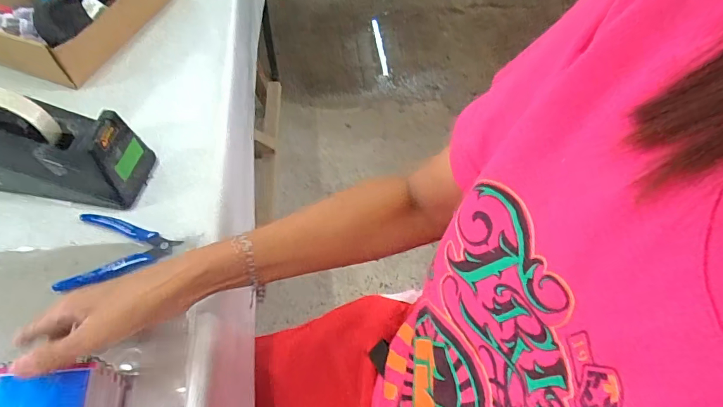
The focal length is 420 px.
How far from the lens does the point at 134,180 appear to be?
437 millimetres

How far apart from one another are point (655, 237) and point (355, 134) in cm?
147.2

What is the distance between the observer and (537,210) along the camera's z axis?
0.774 ft

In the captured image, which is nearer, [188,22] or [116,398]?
[116,398]

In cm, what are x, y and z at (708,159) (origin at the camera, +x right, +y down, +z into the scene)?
(12.4, -1.6, 16.4)

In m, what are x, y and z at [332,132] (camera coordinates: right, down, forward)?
(-0.116, -0.272, 1.590)

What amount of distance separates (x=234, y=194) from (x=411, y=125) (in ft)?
4.123

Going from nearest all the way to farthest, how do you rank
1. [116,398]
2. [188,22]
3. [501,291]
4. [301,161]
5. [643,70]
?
1. [643,70]
2. [501,291]
3. [116,398]
4. [188,22]
5. [301,161]

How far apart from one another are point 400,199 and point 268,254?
0.127m

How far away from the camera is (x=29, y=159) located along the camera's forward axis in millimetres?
394

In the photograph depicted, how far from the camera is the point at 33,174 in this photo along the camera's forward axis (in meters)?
0.408

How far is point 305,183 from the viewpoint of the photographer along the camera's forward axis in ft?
4.721

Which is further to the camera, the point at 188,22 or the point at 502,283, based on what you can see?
the point at 188,22

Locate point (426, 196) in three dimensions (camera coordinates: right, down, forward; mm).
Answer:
(56, -7, 384)

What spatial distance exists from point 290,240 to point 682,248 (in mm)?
258

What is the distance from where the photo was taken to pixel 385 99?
1.651 metres

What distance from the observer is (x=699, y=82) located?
0.178 m

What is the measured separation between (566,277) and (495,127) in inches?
4.41

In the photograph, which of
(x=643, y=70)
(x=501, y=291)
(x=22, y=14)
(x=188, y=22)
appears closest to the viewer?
(x=643, y=70)

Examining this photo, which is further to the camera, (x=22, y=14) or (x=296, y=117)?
(x=296, y=117)

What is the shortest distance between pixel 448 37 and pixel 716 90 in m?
1.773

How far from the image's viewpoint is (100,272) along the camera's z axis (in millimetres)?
391

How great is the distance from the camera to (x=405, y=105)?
1.624m
